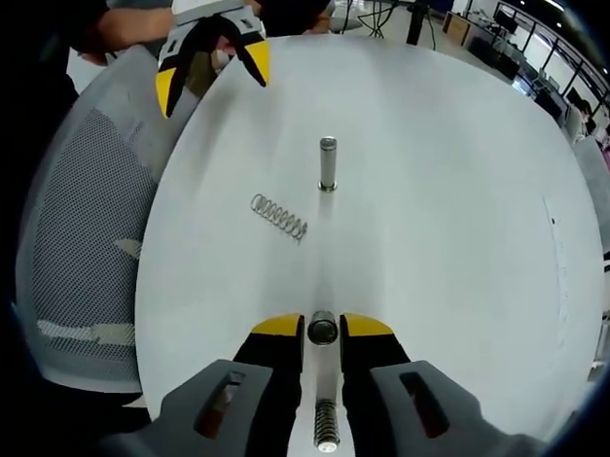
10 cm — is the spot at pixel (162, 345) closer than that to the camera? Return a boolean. false
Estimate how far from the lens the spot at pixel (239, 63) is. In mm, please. 300 mm
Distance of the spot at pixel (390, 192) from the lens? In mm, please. 176 mm
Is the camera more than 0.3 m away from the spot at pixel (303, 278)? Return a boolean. false
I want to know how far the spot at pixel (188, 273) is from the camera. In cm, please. 16.5 cm
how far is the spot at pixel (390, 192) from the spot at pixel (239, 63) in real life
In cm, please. 38.5 cm
